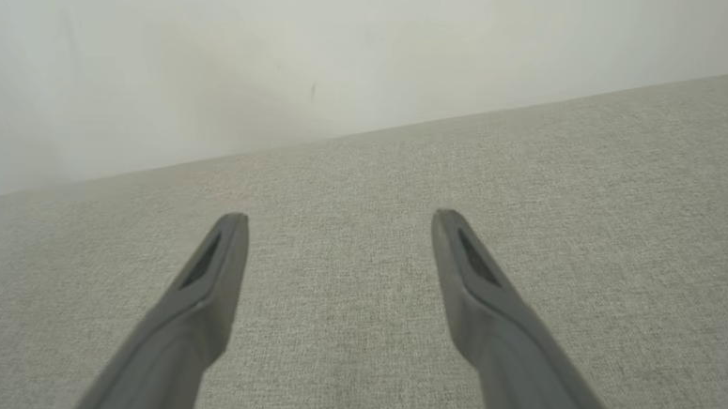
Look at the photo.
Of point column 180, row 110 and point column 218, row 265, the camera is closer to point column 218, row 265.
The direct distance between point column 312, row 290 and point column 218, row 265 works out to 14 cm.
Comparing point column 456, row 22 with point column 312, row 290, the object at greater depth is point column 456, row 22.
